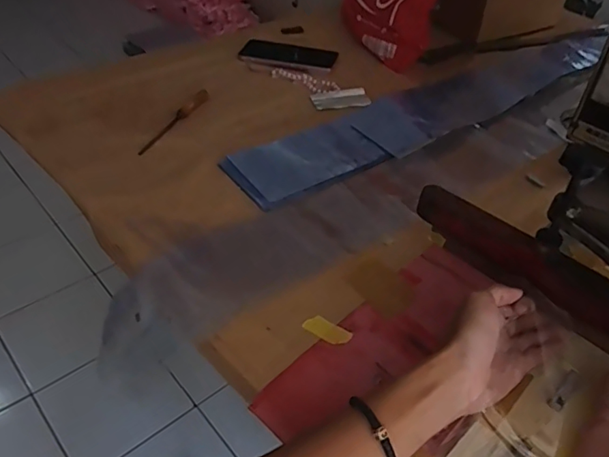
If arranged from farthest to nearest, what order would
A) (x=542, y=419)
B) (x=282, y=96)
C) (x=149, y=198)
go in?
(x=282, y=96) → (x=149, y=198) → (x=542, y=419)

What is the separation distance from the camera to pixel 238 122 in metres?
0.741

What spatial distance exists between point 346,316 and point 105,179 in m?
0.336

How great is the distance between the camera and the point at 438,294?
51.3cm

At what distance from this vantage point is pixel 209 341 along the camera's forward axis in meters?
0.472

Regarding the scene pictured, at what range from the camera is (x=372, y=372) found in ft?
1.487

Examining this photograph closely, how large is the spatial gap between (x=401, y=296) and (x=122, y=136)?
413 millimetres

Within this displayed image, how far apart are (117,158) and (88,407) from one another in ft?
2.967

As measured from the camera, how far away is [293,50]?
3.025ft

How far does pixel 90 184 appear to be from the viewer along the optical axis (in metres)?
0.620

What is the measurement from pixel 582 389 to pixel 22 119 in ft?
2.471

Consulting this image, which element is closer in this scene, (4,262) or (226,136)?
(226,136)

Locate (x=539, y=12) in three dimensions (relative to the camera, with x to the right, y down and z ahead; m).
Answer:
(0.506, -0.464, 1.072)

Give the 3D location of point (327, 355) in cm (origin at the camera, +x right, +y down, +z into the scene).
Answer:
(2.1, 11.3, 45.8)

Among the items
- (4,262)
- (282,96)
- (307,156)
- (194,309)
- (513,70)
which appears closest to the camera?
(194,309)

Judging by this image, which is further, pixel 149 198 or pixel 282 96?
pixel 282 96

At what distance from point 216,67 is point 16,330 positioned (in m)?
1.211

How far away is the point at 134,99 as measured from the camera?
0.744 meters

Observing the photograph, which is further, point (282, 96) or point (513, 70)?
point (513, 70)

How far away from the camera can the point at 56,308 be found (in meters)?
1.670

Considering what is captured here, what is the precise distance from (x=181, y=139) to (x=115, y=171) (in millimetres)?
104

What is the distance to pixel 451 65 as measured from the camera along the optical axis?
91.4 centimetres

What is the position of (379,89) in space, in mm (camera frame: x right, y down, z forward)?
(127, -234, 857)
